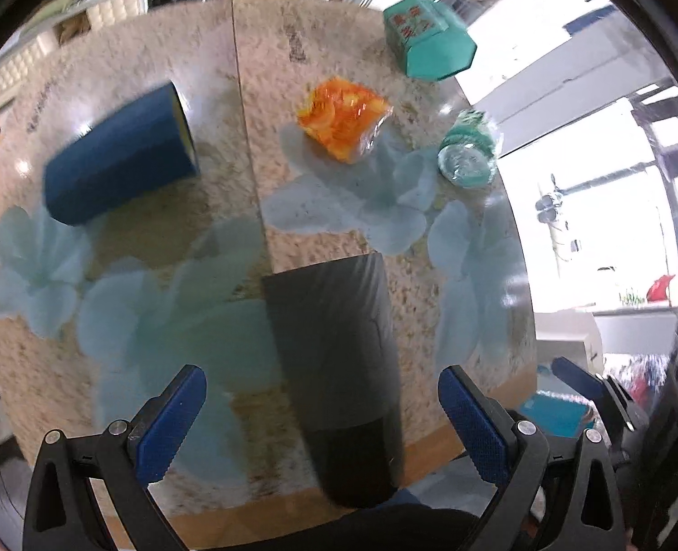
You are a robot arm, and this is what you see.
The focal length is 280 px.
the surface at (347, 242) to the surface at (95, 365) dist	235 millimetres
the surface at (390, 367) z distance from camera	156 millimetres
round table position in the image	(287, 100)
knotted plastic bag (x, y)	not in view
